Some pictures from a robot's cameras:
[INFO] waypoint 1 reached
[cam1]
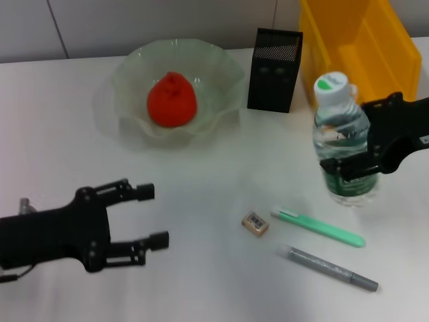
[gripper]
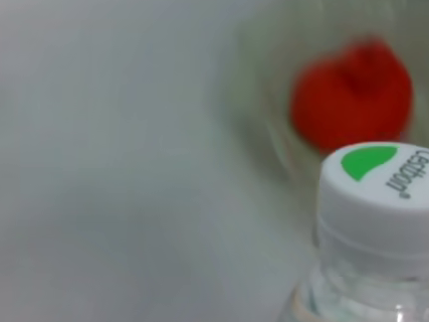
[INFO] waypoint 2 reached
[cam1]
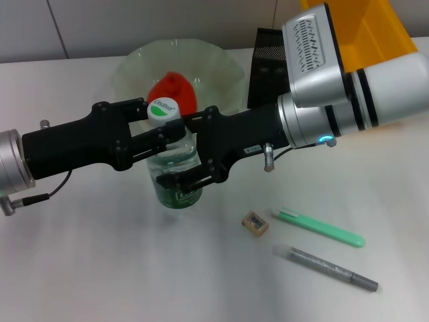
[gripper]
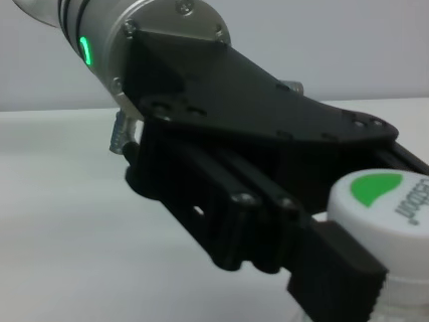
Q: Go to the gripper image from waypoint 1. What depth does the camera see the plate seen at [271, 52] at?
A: 49.4cm
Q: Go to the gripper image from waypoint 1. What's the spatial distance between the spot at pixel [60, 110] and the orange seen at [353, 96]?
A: 21.9cm
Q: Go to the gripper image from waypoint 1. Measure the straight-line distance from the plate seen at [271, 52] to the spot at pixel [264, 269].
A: 19.2cm
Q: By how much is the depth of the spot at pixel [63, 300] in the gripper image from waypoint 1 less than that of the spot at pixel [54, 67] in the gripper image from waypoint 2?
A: 35.9cm
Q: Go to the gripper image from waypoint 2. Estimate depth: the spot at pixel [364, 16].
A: 74.6cm
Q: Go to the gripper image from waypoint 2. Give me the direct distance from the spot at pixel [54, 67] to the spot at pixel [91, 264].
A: 32.3cm
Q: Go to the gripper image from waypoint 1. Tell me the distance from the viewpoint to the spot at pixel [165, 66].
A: 50.6cm
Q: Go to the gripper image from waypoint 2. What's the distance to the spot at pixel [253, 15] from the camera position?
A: 72.6cm
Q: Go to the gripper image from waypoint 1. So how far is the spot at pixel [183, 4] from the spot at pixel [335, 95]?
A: 20.5cm
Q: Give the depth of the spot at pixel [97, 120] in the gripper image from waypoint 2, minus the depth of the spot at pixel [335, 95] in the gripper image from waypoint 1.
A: 29.6cm
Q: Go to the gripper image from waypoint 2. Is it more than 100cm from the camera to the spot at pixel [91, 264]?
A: No
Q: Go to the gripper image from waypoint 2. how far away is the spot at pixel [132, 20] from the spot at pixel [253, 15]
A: 50.7cm
